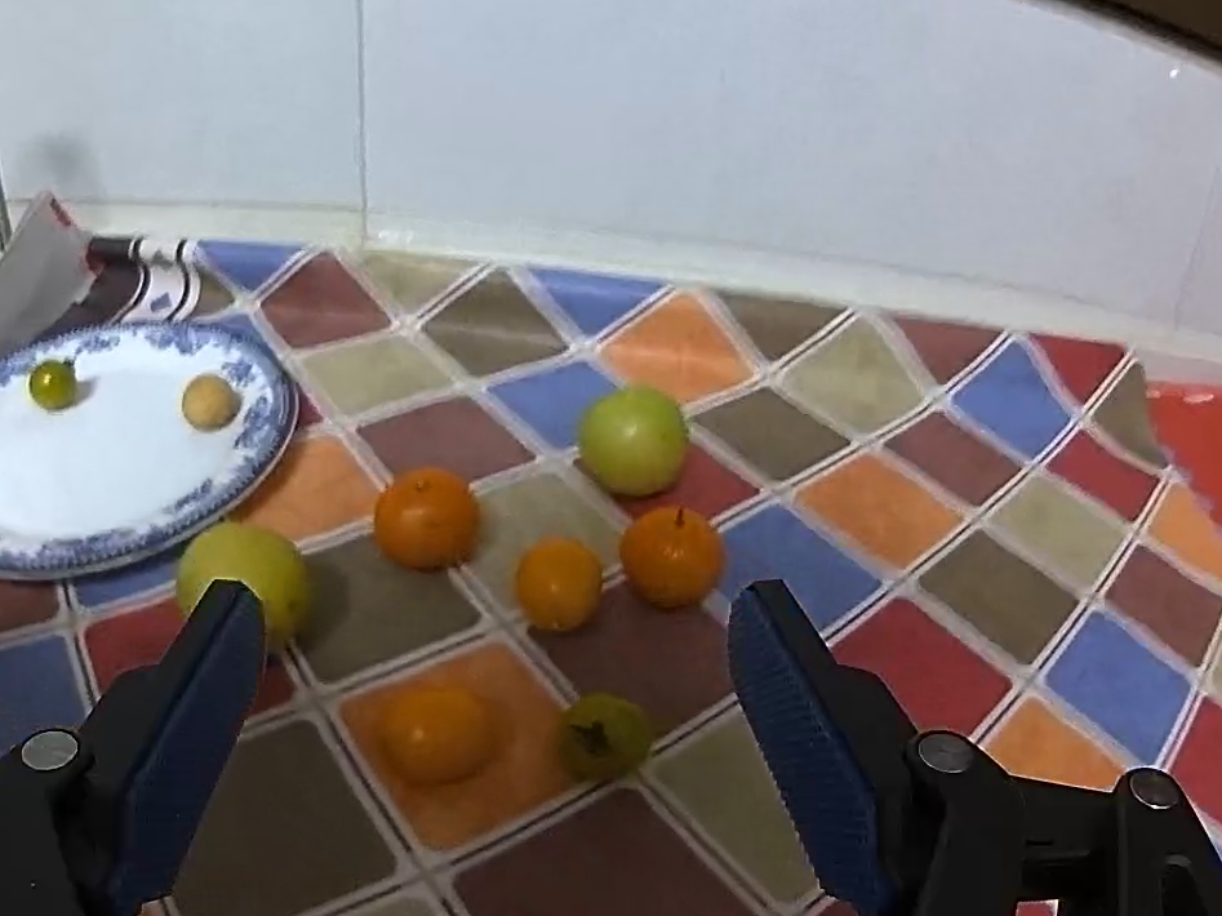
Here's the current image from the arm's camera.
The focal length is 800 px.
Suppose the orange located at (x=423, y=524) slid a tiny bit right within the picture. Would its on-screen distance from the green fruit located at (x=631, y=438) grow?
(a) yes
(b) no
b
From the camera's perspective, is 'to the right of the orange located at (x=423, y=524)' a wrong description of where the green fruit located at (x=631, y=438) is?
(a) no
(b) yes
a
